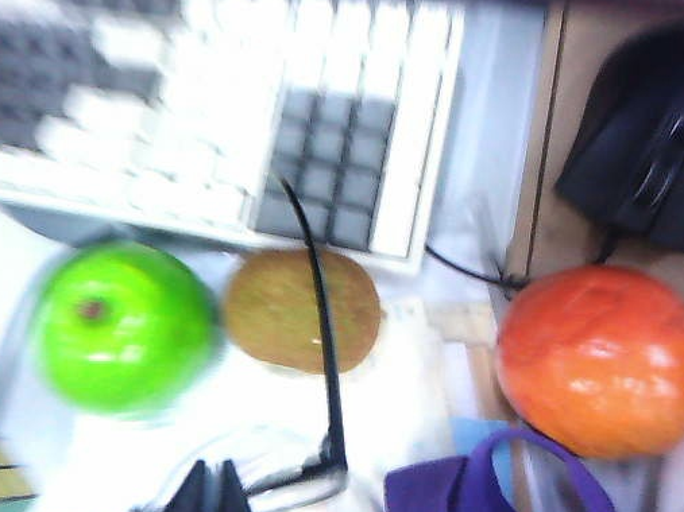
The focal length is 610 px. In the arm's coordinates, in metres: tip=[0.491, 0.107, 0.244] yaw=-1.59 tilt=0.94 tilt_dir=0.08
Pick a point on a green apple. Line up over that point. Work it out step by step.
Green apple: pixel (122, 324)
Where the gripper would land: (309, 469)
Error right in the image ≈ -0.071 m
Error up in the image ≈ 0.053 m
Image right, in the arm's axes = (cos(yaw), sin(yaw)) = (cos(-1.59), sin(-1.59)) = (-0.019, -1.000)
Image up, in the arm's axes = (-sin(yaw), cos(yaw)) = (1.000, -0.019)
Move = error right × image right + error up × image up = -0.071 × (-0.019, -1.000) + 0.053 × (1.000, -0.019) = (0.054, 0.070) m
New position = tip + move = (0.491, 0.107) + (0.054, 0.070) = (0.545, 0.177) m
Distance to move = √(0.054² + 0.070²) = 0.088 m
Lined up already (within 0.02 m)? 0.088 ≥ 0.02, so no
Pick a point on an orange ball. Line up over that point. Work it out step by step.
Orange ball: pixel (595, 340)
Where the gripper would land: (309, 469)
Error right in the image ≈ 0.107 m
Error up in the image ≈ 0.045 m
Image right, in the arm's axes = (cos(yaw), sin(yaw)) = (cos(-1.59), sin(-1.59)) = (-0.019, -1.000)
Image up, in the arm's axes = (-sin(yaw), cos(yaw)) = (1.000, -0.019)
Move = error right × image right + error up × image up = 0.107 × (-0.019, -1.000) + 0.045 × (1.000, -0.019) = (0.043, -0.108) m
New position = tip + move = (0.491, 0.107) + (0.043, -0.108) = (0.534, -0.001) m
Distance to move = √(0.043² + (-0.108)²) = 0.116 m
Lined up already (within 0.02 m)? 0.116 ≥ 0.02, so no
